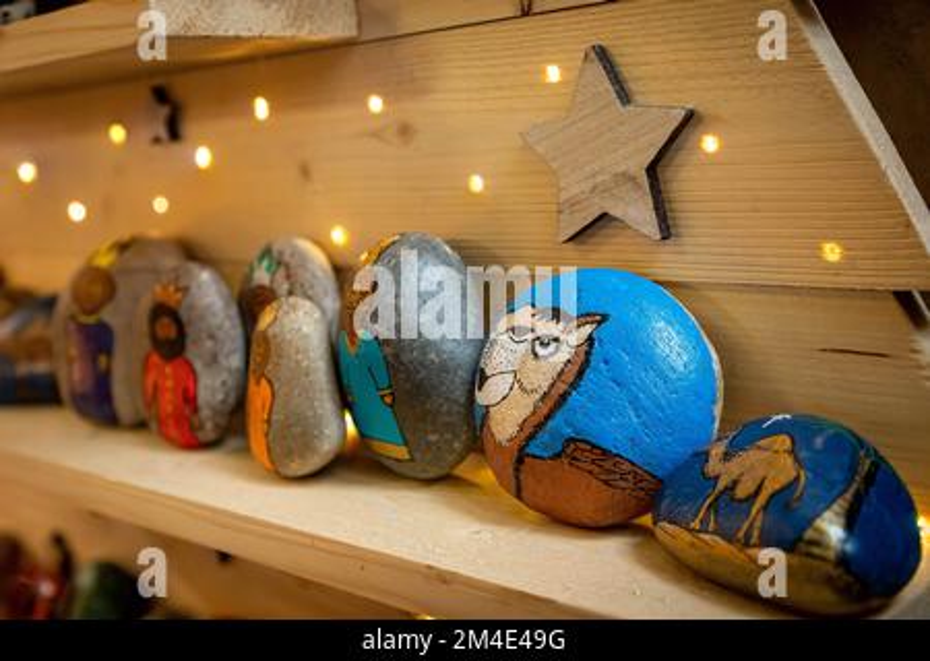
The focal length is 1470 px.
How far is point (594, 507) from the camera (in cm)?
44.7
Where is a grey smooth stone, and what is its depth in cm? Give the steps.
Position in the image: (416, 366)
Edge pixels: (414, 234), (418, 478)
Size in the image = √((418 - 414)² + (478 - 234)²) = 244 px
Real size ≈ 8.0 cm
Depth = focal length × real size / size in the image = 1470 × 8.0 / 244 = 48.2 cm
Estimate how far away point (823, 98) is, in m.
0.429
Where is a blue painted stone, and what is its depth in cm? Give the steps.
Position in the image: (794, 515)
Edge pixels: (664, 488), (918, 542)
Size in the image = √((918 - 664)² + (542 - 488)²) = 260 px
Real size ≈ 7.1 cm
Depth = focal length × real size / size in the image = 1470 × 7.1 / 260 = 40.1 cm
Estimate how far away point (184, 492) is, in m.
0.511
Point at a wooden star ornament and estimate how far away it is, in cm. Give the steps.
Position in the image: (608, 153)
Edge pixels: (598, 46), (614, 217)
Size in the image = √((614 - 598)² + (217 - 46)²) = 172 px
Real size ≈ 5.5 cm
Depth = focal length × real size / size in the image = 1470 × 5.5 / 172 = 47.0 cm
